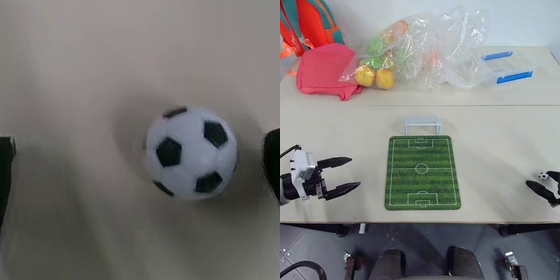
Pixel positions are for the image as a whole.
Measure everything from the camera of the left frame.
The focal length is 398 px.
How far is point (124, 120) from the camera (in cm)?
10.6
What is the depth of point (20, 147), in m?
0.103
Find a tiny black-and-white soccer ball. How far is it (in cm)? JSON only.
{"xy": [191, 153], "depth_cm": 8.8}
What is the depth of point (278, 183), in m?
0.085
